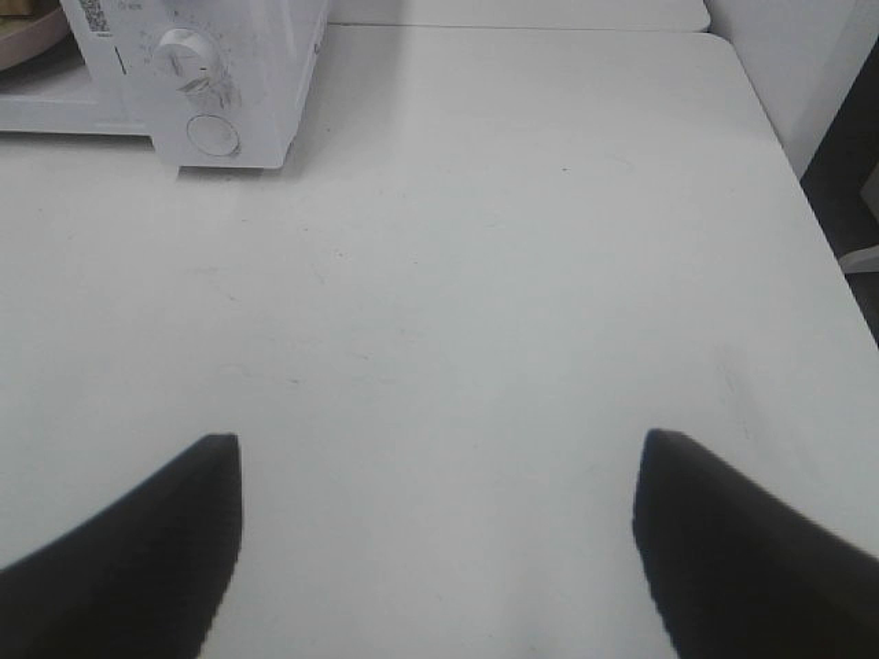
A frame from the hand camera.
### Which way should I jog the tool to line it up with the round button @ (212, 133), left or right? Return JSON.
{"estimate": "left"}

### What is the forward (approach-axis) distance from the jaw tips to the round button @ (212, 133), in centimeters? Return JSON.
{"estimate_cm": 41.0}

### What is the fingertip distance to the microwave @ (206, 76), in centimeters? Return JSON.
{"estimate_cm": 39.9}

